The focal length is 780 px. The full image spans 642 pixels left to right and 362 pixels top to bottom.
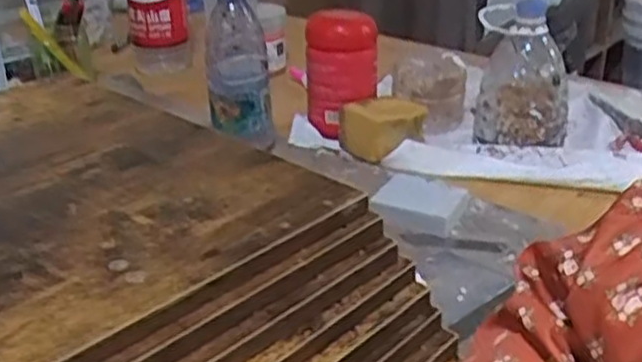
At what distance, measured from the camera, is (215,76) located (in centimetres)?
81.9

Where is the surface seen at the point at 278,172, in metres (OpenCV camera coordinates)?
(-0.025, -0.005, 0.453)

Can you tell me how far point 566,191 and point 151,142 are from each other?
0.475 meters

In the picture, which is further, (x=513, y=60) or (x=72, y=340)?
(x=513, y=60)

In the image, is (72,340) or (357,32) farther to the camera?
(357,32)

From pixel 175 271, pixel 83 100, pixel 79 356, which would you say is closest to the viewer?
pixel 79 356

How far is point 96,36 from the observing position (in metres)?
1.279

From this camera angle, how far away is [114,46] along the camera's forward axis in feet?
4.214

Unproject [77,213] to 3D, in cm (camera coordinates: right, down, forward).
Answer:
(-13.2, 1.8, 42.2)

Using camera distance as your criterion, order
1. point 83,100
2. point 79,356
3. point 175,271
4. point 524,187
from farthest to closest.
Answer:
1. point 524,187
2. point 83,100
3. point 175,271
4. point 79,356

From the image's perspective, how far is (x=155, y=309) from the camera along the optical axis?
343 millimetres

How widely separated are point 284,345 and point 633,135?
66.5cm

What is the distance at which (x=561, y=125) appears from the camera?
2.838ft

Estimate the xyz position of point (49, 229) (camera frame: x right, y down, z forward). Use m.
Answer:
(-0.142, 0.025, 0.407)

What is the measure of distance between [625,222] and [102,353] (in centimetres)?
22.7

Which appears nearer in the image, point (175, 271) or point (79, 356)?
point (79, 356)

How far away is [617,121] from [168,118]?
0.621 meters

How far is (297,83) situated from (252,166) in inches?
27.52

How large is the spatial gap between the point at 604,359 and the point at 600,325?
15 millimetres

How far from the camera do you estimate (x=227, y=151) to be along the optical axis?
481 mm

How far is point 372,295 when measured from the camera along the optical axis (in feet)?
1.354

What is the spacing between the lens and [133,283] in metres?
0.360

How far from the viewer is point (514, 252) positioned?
69.7 cm
